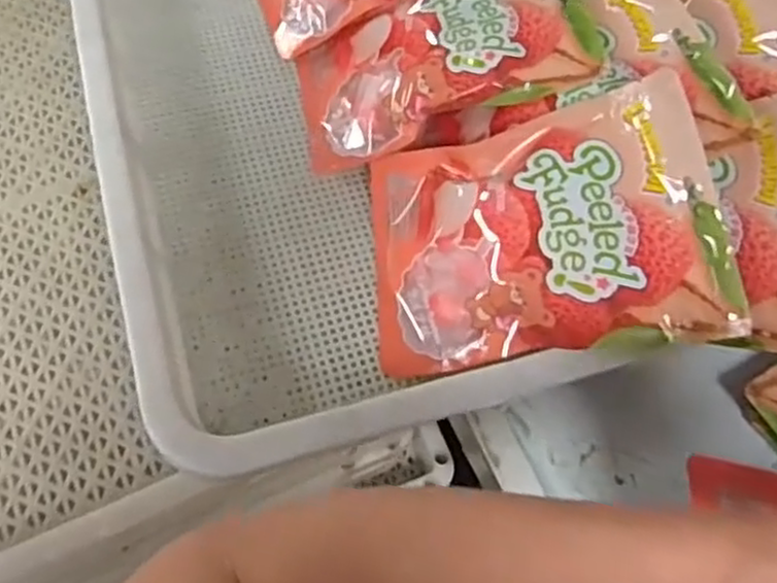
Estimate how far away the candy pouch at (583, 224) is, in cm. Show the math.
Opposite edges: (375, 248), (720, 205)
Real span: about 21.5 cm
Apparent span = sqrt((720 - 375)^2 + (248 - 205)^2) = 348 px
Focal length: about 750 px
Distance from the camera = focal length * real span / apparent span = 750 * 21.5 / 348 = 46.3 cm
